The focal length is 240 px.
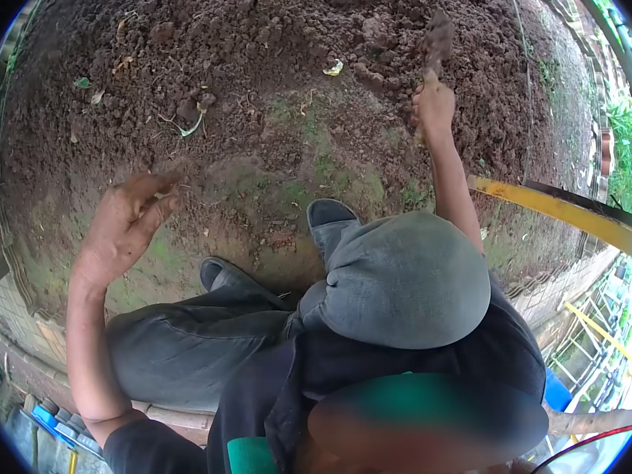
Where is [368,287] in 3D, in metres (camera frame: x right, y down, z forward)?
(0.039, 0.038, 0.177)

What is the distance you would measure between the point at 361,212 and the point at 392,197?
89 millimetres

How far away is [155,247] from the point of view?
0.480 m

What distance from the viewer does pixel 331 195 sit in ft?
1.648

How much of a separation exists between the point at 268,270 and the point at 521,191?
0.588 meters

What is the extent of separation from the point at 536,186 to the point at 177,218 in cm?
100.6

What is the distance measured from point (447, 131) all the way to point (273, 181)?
1.104 feet

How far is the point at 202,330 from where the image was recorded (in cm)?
28.0

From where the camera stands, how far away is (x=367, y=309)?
0.175m

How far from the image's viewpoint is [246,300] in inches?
18.30

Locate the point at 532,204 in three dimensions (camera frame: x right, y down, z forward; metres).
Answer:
(0.432, -0.062, 0.335)

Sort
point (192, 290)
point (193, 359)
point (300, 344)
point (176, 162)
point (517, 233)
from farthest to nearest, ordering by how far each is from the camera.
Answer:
1. point (517, 233)
2. point (192, 290)
3. point (176, 162)
4. point (193, 359)
5. point (300, 344)

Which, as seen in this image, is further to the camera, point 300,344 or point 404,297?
point 300,344

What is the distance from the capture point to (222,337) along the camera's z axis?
29.4 cm

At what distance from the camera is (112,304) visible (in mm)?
510

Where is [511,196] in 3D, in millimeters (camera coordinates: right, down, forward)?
(413, -84, 382)

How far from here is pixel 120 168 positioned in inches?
15.56

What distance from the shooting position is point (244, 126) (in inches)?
16.74

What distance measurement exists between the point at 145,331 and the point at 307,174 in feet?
1.311

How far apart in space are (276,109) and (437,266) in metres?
0.408

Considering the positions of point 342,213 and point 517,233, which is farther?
point 517,233

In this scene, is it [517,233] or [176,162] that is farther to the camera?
[517,233]

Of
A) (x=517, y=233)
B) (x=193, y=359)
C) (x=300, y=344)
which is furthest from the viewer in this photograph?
(x=517, y=233)
